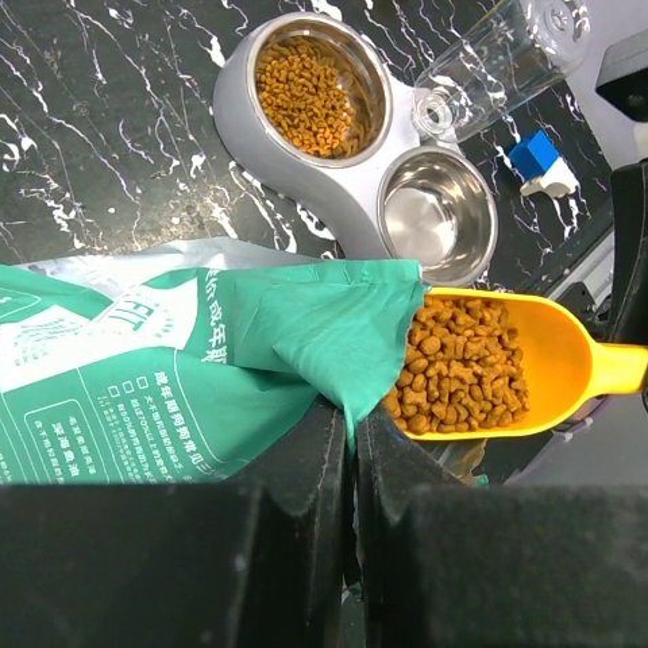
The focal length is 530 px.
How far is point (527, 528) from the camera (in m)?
0.03
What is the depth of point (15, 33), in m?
0.39
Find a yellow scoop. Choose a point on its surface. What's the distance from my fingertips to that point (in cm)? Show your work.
Where the fingertips would meet: pixel (351, 393), depth ≈ 14.9 cm
Yellow scoop: pixel (571, 370), depth ≈ 22.7 cm
Ahead = object depth - fingertip depth = 22.7 - 14.9 = 7.8 cm
Right of the fingertips ≈ 9.4 cm
Down from the fingertips ≈ 0.0 cm
Total distance = sqrt(ahead^2 + right^2 + down^2) = sqrt(7.8^2 + 9.4^2 + 0.0^2) = 12.2 cm
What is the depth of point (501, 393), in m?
0.22
